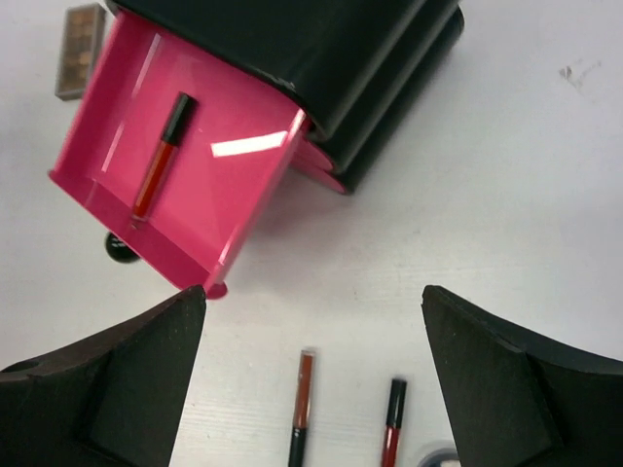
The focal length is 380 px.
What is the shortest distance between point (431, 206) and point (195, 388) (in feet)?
0.94

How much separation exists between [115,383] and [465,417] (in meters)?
0.09

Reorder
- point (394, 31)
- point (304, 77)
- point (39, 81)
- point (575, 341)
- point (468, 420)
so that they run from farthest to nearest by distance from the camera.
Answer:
point (39, 81) → point (575, 341) → point (394, 31) → point (304, 77) → point (468, 420)

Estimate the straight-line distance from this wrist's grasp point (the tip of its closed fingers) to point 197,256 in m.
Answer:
0.16

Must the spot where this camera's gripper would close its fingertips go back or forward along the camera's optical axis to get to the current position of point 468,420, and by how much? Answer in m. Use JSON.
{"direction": "back", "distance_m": 0.043}

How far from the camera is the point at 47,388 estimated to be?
63 mm

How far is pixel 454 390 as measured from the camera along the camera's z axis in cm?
11.6

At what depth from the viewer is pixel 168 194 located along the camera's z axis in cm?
29.6

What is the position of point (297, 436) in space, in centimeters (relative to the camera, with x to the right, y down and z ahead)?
(-1.6, 17.4, 33.1)

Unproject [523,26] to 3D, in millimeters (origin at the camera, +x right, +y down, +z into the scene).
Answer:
(206, -208, 376)

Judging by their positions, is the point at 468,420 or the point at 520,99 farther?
the point at 520,99

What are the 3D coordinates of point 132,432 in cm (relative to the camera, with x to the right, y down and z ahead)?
(-4.4, 4.7, 9.1)

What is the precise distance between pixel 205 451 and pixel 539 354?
360 mm

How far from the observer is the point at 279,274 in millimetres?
376

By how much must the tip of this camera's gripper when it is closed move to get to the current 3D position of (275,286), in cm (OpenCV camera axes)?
(-3.7, 2.6, 22.5)

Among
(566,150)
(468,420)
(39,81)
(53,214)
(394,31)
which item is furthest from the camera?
(39,81)

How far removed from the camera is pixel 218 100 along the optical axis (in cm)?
28.0

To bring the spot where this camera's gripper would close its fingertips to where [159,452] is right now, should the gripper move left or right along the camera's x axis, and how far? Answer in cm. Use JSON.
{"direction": "left", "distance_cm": 4.2}

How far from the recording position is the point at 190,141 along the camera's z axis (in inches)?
11.36

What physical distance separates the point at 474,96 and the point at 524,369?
0.36m

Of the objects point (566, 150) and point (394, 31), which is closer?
point (394, 31)

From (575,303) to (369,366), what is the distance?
0.594ft

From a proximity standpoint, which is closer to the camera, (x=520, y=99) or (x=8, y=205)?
(x=520, y=99)

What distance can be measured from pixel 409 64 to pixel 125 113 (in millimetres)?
229

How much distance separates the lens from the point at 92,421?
0.07 metres

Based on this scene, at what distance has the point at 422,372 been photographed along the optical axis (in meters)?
0.33

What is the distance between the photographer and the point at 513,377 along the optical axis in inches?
3.18
